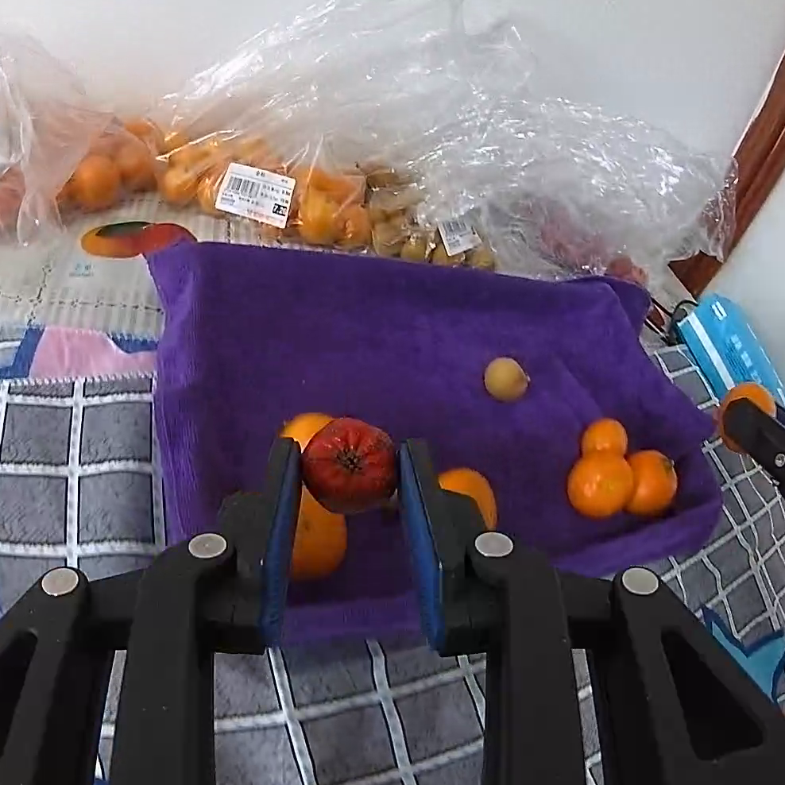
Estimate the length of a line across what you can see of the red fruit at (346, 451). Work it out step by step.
Real span ≈ 2.4 cm
Opposite edges: (343, 418), (353, 513)
Span in pixels = √((353 - 343)² + (513 - 418)²) = 96 px
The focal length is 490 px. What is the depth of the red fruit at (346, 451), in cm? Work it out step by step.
Distance = focal length · real span / span in pixels = 490 · 2.4 / 96 = 12.2 cm
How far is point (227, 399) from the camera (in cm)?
22.5
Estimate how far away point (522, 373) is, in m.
0.287
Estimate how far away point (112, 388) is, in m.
0.226
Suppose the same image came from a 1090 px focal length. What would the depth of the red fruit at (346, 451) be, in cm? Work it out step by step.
Distance = focal length · real span / span in pixels = 1090 · 2.4 / 96 = 27.2 cm
